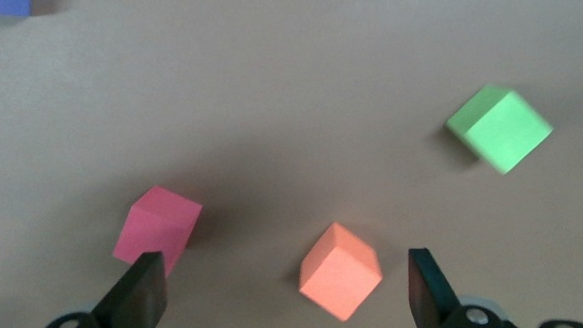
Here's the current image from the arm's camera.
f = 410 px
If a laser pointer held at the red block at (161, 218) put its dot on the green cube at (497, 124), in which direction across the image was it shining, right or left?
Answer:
right
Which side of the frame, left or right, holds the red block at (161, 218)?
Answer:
left
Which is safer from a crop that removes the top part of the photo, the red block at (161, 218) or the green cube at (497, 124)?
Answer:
the red block
